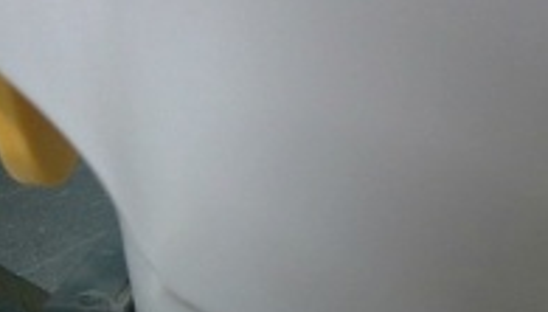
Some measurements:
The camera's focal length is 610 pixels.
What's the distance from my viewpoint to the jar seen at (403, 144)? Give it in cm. around 4.3 centimetres
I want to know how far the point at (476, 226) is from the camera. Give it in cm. around 4.5 centimetres
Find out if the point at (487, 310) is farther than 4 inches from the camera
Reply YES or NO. NO
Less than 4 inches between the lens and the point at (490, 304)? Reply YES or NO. YES
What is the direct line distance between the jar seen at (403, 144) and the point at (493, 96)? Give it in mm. around 7 millimetres
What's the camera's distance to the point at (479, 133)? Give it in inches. around 1.7 inches
